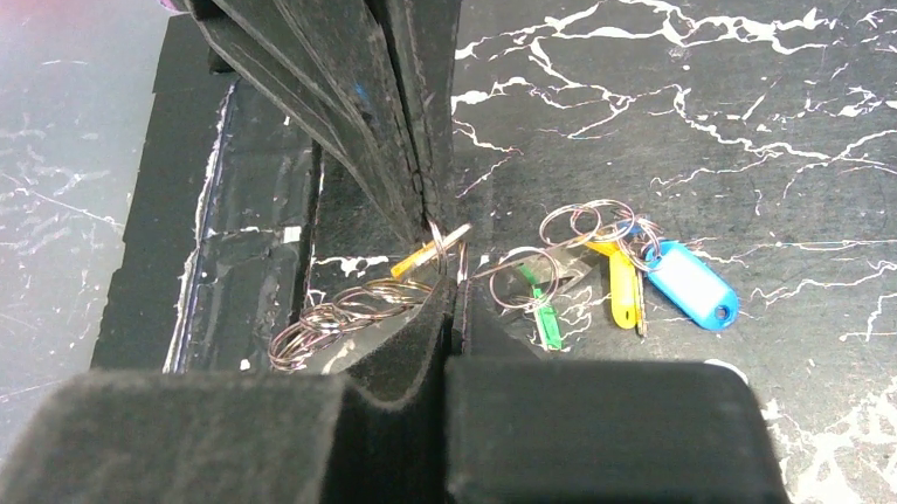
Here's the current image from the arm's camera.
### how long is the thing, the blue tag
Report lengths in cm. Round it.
4

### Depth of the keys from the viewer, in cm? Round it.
23

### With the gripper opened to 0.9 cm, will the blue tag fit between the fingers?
No.

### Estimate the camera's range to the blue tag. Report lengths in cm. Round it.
22

